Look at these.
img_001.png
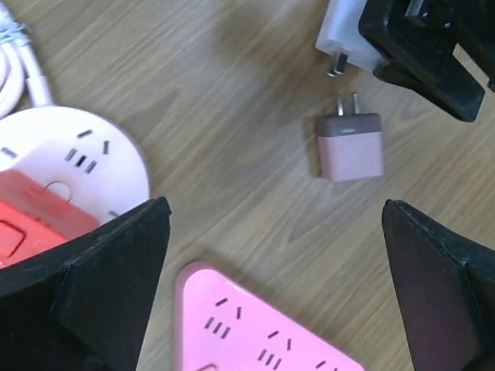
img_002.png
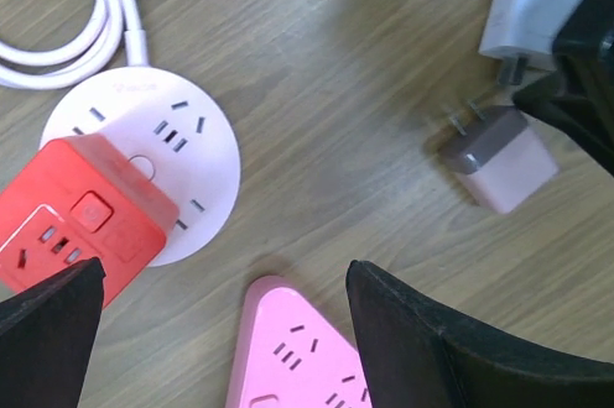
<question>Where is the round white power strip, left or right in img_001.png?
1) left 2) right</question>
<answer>1</answer>
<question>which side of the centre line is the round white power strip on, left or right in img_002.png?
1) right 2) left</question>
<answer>2</answer>
